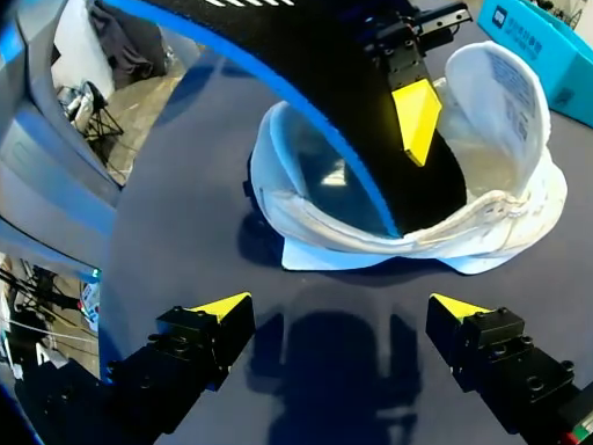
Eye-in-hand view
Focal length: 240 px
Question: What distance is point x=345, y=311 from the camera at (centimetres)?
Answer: 17.8cm.

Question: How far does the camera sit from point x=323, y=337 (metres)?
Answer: 0.173m.

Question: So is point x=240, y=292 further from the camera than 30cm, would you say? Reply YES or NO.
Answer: NO.

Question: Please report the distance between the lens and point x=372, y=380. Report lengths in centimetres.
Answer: 15.4cm.

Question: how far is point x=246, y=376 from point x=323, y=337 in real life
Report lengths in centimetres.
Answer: 7.4cm.

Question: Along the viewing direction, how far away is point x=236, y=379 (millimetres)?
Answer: 170mm.

